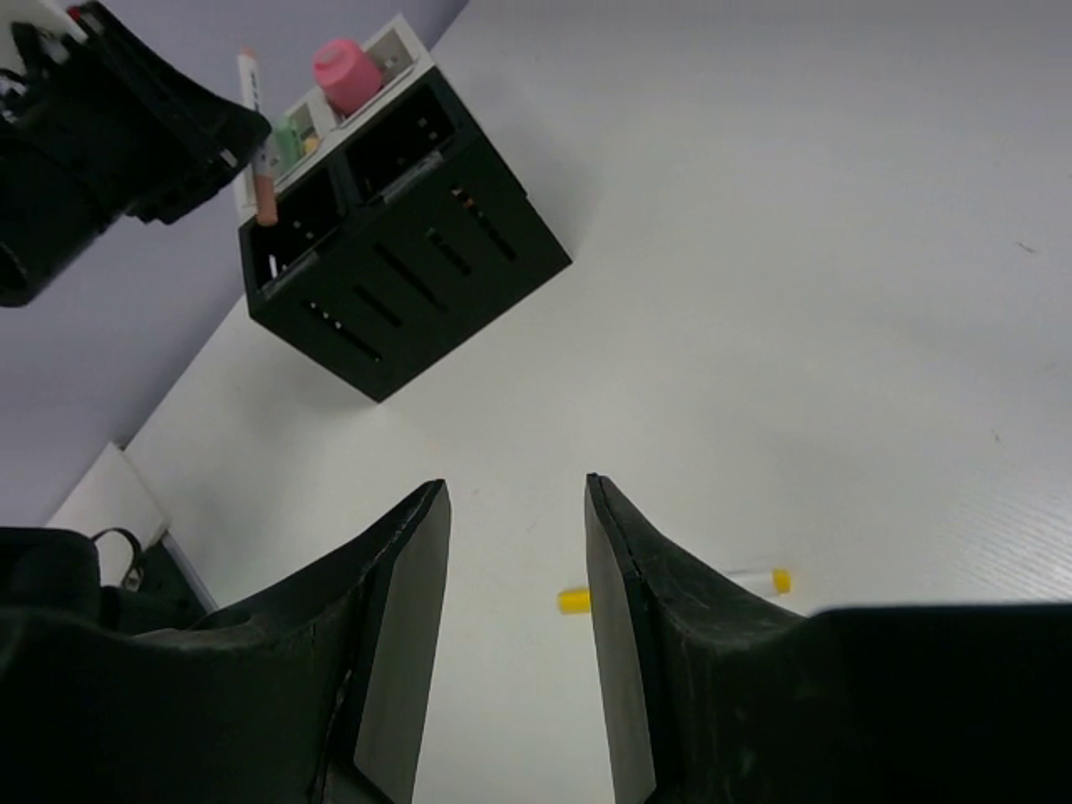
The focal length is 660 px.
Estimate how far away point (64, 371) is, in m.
0.64
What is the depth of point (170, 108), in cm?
32.9
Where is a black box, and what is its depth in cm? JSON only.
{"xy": [411, 238], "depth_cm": 42.1}
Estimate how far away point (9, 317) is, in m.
0.60
